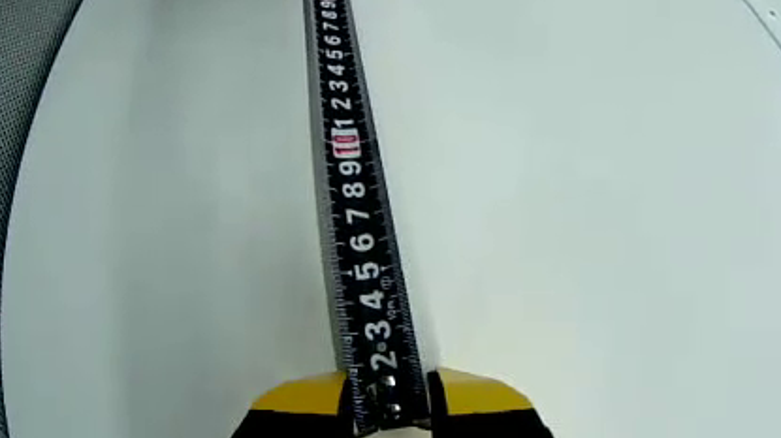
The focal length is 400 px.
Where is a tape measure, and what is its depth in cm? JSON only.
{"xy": [362, 269], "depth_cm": 12.9}
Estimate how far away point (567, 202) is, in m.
0.15
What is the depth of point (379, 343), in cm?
11.7
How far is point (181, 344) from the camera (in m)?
0.13
